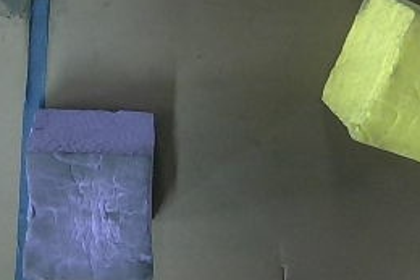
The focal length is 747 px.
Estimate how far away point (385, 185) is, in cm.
38.4
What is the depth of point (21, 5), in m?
0.37
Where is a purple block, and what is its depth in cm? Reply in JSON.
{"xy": [91, 195], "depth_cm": 32.8}
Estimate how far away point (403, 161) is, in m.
0.38
